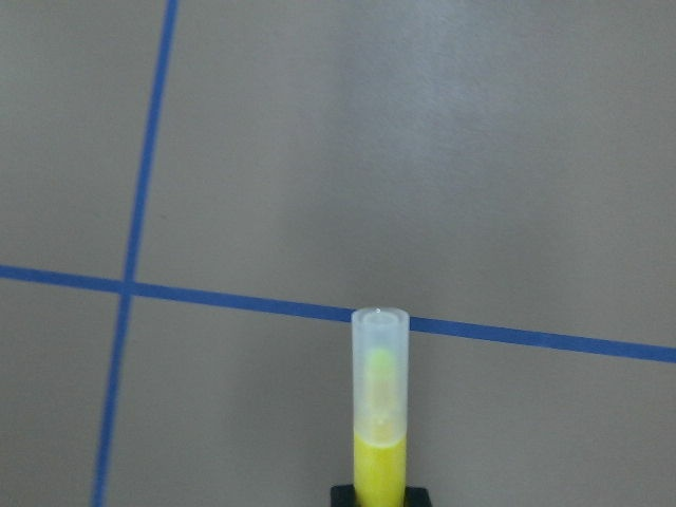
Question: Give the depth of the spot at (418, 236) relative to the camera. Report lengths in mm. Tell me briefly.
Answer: The distance between the lens and the spot at (418, 236) is 355 mm.

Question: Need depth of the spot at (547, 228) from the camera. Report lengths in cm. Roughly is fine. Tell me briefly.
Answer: The estimated depth of the spot at (547, 228) from the camera is 35 cm.

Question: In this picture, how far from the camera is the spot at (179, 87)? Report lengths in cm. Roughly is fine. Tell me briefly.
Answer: The spot at (179, 87) has a depth from the camera of 39 cm.

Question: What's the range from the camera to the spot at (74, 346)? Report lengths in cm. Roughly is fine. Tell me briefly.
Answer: In camera coordinates, the spot at (74, 346) has a depth of 37 cm.

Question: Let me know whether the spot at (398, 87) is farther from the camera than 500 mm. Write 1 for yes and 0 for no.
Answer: 0

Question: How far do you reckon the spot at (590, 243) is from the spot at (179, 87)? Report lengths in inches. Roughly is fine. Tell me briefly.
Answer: The spot at (590, 243) and the spot at (179, 87) sit about 13 in from each other.

